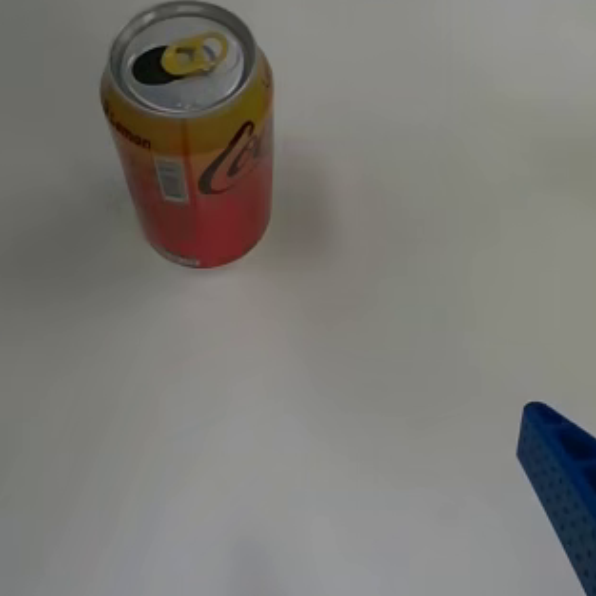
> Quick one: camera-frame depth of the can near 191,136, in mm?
269 mm
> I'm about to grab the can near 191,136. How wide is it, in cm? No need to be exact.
6 cm
